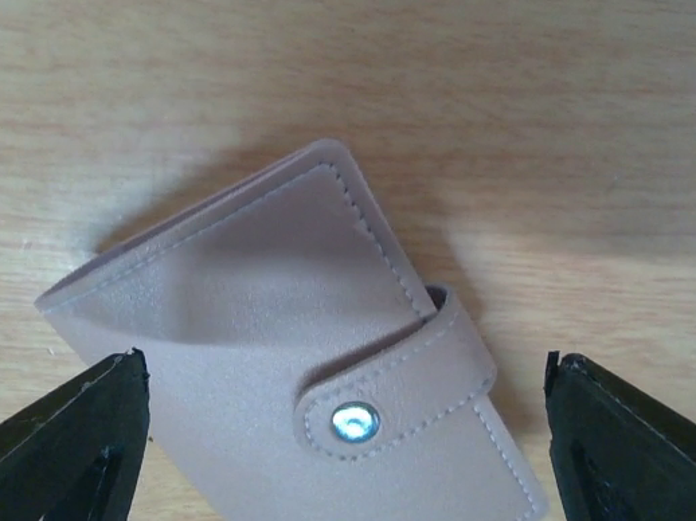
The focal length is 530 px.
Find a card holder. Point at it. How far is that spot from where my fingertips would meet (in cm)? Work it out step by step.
Where the fingertips would meet: pixel (346, 382), depth ≈ 9.5 cm
Card holder: pixel (278, 321), depth ≈ 10.5 cm
Ahead = object depth − fingertip depth = 10.5 − 9.5 = 1.0 cm
Right of the fingertips ≈ -1.3 cm
Down from the fingertips ≈ -0.9 cm
Straight-line distance = √(ahead² + right² + down²) = √(1.0² + (-1.3)² + (-0.9)²) = 1.9 cm
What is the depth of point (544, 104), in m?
0.109
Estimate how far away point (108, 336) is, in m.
0.108
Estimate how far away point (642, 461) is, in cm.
6.8
